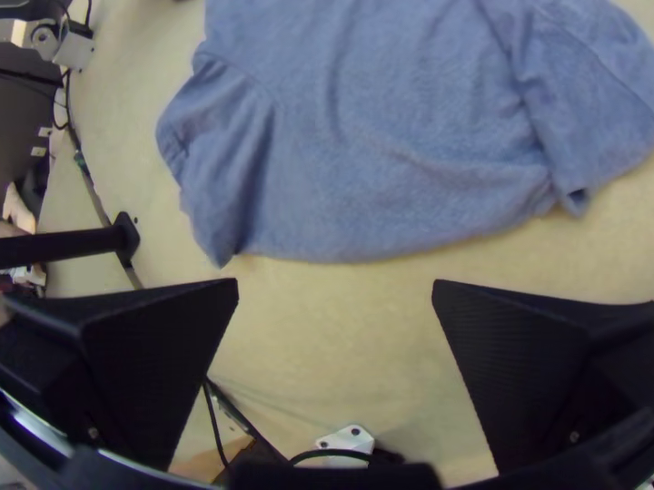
Give the depth of the spot at pixel (597, 270) relative to the camera. A rough figure will do.
The camera is 0.17 meters from the spot at pixel (597, 270).

Give the depth of the spot at pixel (139, 75) relative to the camera. A rough figure will do.
The camera is 0.27 meters from the spot at pixel (139, 75).

Give the depth of the spot at pixel (203, 285) relative to the camera. A rough figure will do.
The camera is 0.09 meters from the spot at pixel (203, 285).

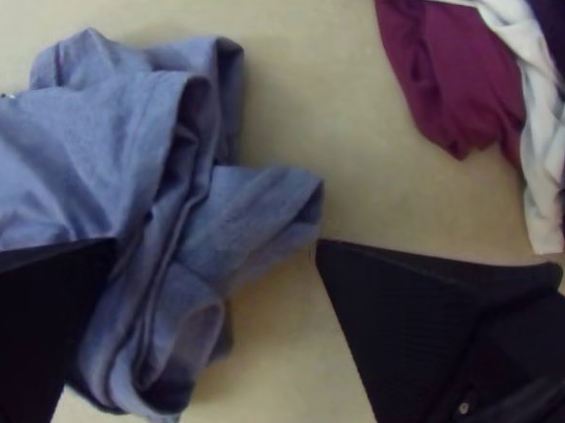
Give the depth of the spot at pixel (72, 95) relative to the camera. A rough figure will do.
The camera is 0.11 meters from the spot at pixel (72, 95).

Give the depth of the spot at pixel (157, 297) relative to the camera. A rough figure will do.
The camera is 0.09 meters from the spot at pixel (157, 297).

Give the depth of the spot at pixel (244, 372) relative to the camera. A rough figure will do.
The camera is 0.15 meters from the spot at pixel (244, 372).

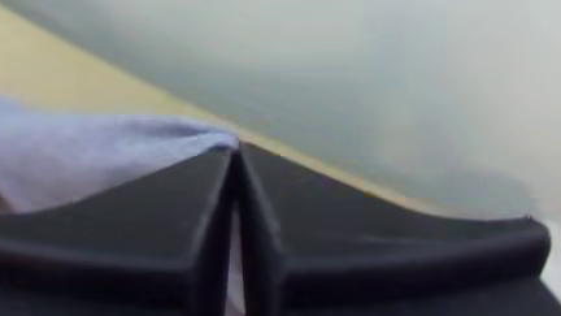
Give the depth of the spot at pixel (257, 172) relative to the camera. A rough figure will do.
The camera is 0.08 meters from the spot at pixel (257, 172).

Give the depth of the spot at pixel (324, 268) relative to the camera. A rough figure will do.
The camera is 0.04 meters from the spot at pixel (324, 268).

Give the depth of the spot at pixel (392, 20) relative to the camera. A rough figure will do.
The camera is 0.61 meters from the spot at pixel (392, 20).

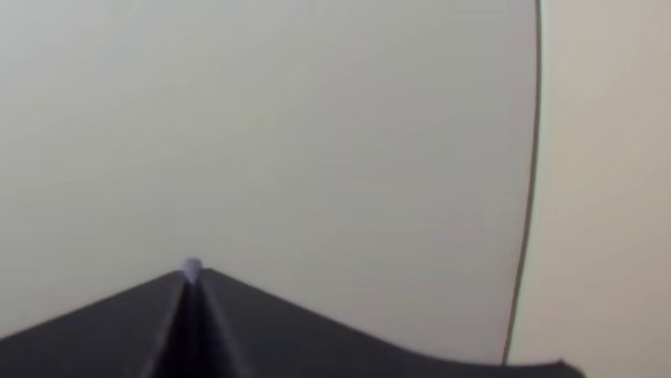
Give the depth of the spot at pixel (88, 117) relative to the camera. A rough figure will do.
The camera is 0.62 meters from the spot at pixel (88, 117).

Give the depth of the spot at pixel (394, 2) relative to the camera. A rough figure will do.
The camera is 0.72 meters from the spot at pixel (394, 2).

Give the depth of the spot at pixel (423, 146) relative to the camera. A rough figure will do.
The camera is 0.76 meters from the spot at pixel (423, 146).

